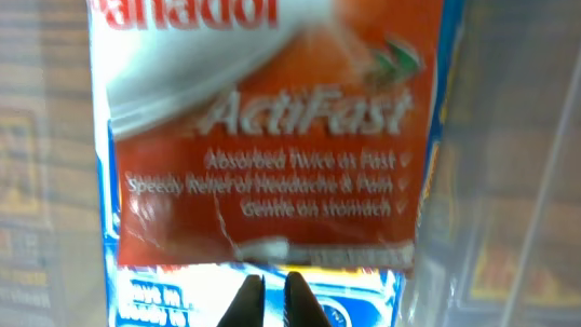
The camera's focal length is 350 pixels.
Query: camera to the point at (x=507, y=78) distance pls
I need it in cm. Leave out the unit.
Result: 12.7
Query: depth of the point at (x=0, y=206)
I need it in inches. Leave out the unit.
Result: 6.1
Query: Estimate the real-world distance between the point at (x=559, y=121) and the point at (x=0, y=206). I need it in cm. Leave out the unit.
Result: 23.5
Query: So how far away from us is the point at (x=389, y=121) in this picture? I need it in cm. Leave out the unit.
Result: 9.8
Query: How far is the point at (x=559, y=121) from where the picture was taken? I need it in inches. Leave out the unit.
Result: 5.1
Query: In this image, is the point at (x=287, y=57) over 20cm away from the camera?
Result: no
